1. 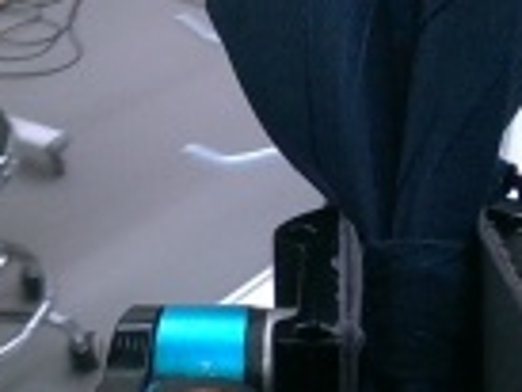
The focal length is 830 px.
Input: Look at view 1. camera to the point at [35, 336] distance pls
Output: approx. 1.40 m
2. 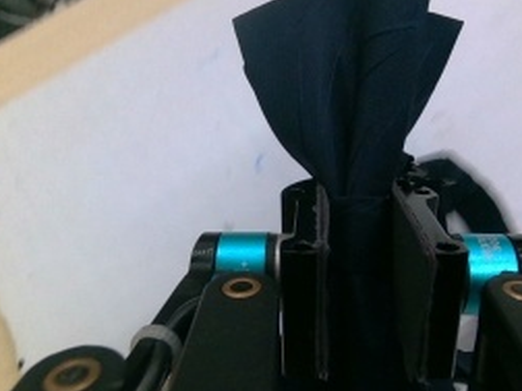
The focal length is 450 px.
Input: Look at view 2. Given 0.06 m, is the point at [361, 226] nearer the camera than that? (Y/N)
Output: N
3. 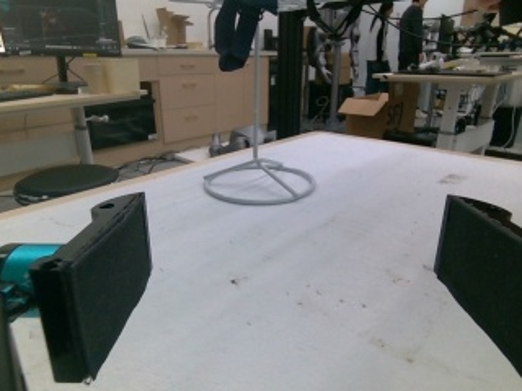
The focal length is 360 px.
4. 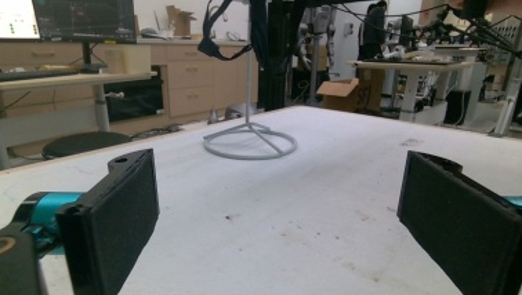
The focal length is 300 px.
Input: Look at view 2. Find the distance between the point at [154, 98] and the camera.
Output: approx. 0.24 m
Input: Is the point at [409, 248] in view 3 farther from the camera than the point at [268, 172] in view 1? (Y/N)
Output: N
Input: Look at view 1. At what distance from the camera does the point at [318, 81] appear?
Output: approx. 0.09 m
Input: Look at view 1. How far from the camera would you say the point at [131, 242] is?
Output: approx. 1.62 m
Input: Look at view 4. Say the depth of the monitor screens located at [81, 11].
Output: approx. 1.62 m
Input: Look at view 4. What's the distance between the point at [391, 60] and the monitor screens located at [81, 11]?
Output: approx. 1.93 m
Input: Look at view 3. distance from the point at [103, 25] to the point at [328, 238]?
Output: approx. 1.93 m
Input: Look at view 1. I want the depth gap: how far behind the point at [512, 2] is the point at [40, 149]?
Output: approx. 1.70 m
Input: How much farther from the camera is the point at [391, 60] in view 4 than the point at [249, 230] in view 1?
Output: 0.42 m
